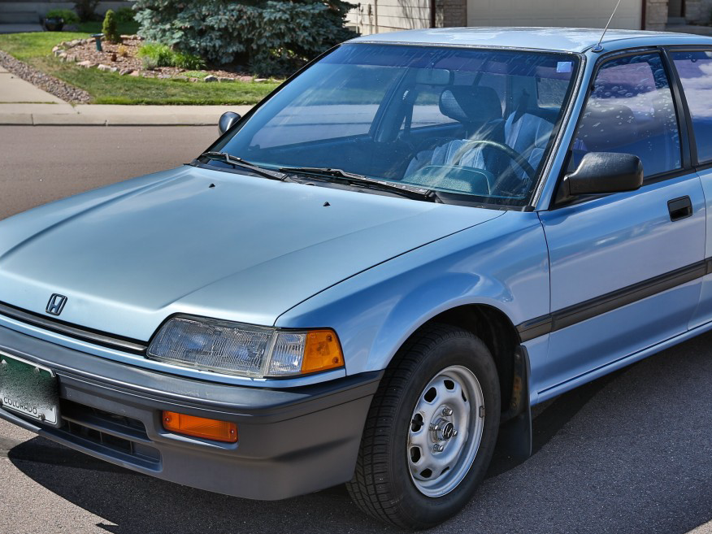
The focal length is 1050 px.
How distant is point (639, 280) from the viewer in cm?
436

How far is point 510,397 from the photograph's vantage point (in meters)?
3.98

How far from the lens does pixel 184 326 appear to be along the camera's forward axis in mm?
3210

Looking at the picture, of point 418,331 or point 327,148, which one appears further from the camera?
point 327,148

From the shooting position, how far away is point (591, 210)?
4.12 metres

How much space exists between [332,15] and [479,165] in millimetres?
15783

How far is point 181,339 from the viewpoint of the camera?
3.20 m

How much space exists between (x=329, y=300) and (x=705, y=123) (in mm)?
2544

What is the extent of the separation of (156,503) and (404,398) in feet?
3.52

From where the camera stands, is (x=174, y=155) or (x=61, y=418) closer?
(x=61, y=418)

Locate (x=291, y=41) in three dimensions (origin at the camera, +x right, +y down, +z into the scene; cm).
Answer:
(-113, -396, 1844)

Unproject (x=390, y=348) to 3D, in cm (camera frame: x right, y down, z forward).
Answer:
(11, 26, 330)

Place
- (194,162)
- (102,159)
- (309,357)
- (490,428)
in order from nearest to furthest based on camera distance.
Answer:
(309,357)
(490,428)
(194,162)
(102,159)

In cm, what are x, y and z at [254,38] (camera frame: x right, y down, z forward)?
(-176, -398, 1830)

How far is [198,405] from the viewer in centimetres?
307

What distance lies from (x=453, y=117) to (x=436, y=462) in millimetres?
1493

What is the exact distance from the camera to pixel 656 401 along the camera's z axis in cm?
497

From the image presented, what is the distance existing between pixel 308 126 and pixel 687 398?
2.23m

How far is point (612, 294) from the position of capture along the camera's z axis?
4.23 metres

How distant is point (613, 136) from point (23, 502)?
2.76m

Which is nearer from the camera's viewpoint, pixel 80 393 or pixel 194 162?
pixel 80 393

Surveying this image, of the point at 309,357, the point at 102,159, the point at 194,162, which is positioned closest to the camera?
the point at 309,357

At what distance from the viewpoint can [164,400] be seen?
3116mm
